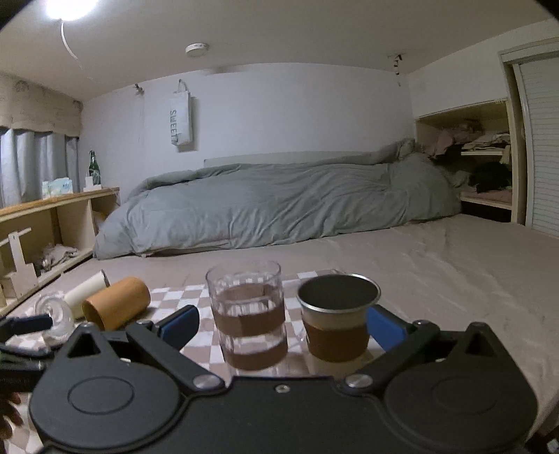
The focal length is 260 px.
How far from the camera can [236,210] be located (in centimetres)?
111.1

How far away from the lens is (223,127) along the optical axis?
1.36 meters

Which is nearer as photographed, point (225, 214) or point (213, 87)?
point (225, 214)

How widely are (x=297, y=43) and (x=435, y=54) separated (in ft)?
2.65

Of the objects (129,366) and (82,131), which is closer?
(129,366)

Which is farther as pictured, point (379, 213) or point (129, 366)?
point (379, 213)

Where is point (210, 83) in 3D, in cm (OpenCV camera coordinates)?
(-43.7, -93.3, 127.0)

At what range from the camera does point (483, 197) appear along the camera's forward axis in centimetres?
111.2

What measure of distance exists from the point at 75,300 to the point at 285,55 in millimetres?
1497

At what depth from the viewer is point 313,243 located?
3.493ft

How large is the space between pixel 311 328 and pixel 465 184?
1.60 m

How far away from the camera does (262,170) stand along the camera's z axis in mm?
1346

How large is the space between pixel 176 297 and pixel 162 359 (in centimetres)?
46.3

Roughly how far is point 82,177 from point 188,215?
957 mm

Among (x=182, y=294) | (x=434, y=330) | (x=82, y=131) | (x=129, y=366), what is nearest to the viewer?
(x=129, y=366)

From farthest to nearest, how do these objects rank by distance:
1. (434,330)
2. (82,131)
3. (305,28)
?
(82,131) → (305,28) → (434,330)

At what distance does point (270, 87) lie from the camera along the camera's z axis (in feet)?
4.38

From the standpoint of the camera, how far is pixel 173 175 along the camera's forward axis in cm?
129.2

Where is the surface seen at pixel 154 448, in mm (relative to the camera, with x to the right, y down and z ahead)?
(-25, 39, 33)

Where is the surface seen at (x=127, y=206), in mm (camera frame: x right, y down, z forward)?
(-759, -176, 1075)

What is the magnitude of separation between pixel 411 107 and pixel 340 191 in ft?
3.13

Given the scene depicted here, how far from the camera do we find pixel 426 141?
151.1 centimetres

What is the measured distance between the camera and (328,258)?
871mm
